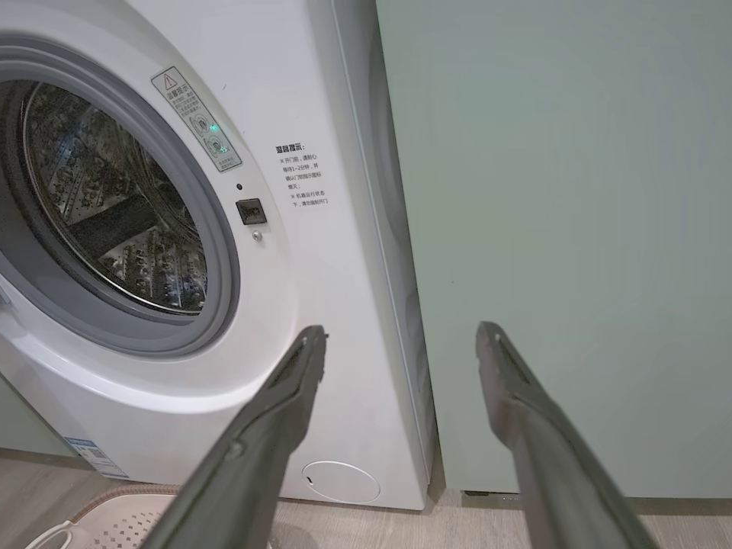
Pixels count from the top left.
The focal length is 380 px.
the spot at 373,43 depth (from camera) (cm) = 24.3
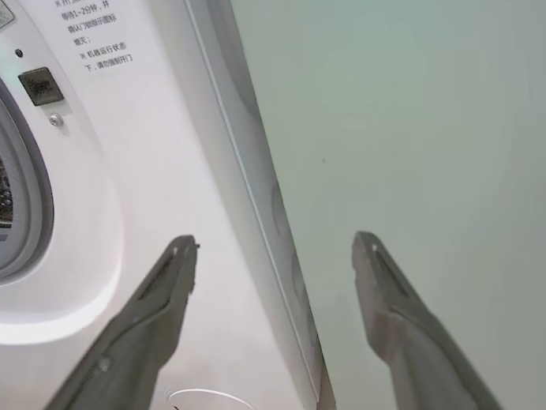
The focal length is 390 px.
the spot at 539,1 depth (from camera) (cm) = 17.0
